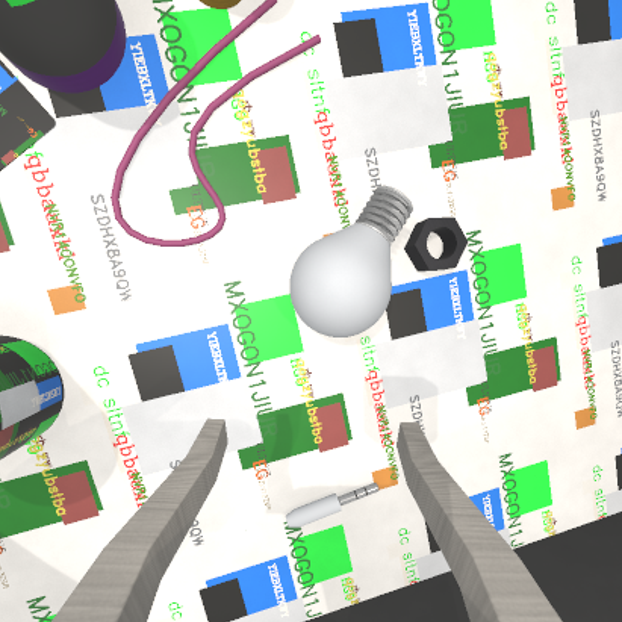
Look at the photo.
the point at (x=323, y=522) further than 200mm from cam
Yes.
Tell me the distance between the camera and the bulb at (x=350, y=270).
182mm.
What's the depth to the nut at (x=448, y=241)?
244mm.
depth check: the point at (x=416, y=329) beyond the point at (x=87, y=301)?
Yes.
